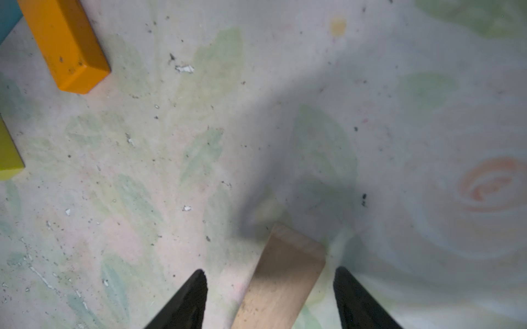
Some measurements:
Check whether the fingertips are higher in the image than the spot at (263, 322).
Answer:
Yes.
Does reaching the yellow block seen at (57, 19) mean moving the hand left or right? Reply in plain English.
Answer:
From what I can see, left.
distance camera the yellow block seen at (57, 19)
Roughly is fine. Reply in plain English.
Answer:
About 4 inches.
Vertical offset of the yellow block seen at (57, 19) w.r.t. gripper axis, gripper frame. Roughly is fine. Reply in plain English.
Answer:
Shift 4 inches up to line up.
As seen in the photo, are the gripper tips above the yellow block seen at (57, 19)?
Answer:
No.
